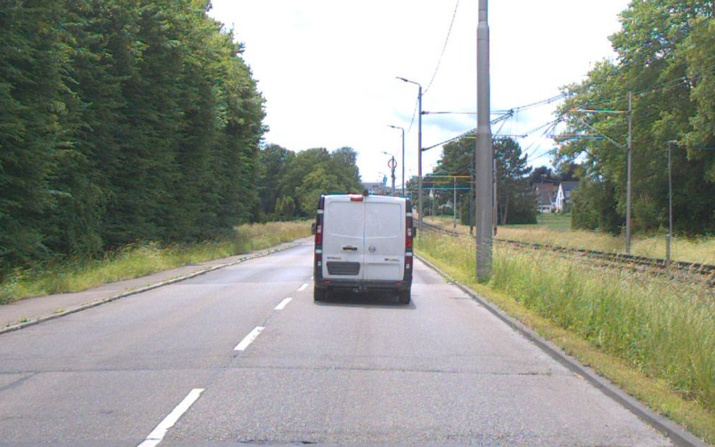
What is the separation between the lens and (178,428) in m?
8.60

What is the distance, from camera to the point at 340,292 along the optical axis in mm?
20929

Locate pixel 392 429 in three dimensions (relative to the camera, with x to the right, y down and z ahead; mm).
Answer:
(261, 1476, 8675)

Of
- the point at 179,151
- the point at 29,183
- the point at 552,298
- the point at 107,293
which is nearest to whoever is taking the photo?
the point at 552,298

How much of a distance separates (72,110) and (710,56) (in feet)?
126

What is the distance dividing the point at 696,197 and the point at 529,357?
58.8 metres

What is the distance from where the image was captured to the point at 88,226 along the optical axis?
38.5 meters

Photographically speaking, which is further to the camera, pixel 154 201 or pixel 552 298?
pixel 154 201

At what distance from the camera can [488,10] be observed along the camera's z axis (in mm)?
28600

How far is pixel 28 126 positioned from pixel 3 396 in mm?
21349

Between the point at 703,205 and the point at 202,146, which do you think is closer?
the point at 202,146

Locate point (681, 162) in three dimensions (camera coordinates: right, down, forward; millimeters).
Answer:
(19127, -3440, 67457)

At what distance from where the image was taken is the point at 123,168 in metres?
43.7

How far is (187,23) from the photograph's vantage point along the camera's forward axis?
167 feet

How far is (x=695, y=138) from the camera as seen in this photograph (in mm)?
62421

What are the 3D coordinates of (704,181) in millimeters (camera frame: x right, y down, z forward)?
(21179, -2407, 69707)

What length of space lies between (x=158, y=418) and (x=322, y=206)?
11.7 metres

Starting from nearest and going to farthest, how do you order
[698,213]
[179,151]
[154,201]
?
1. [154,201]
2. [179,151]
3. [698,213]

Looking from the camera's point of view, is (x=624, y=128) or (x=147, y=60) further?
(x=624, y=128)

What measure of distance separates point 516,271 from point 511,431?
52.4 feet

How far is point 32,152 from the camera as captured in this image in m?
30.8

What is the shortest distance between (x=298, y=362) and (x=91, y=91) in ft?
92.1

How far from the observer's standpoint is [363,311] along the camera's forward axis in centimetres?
1939
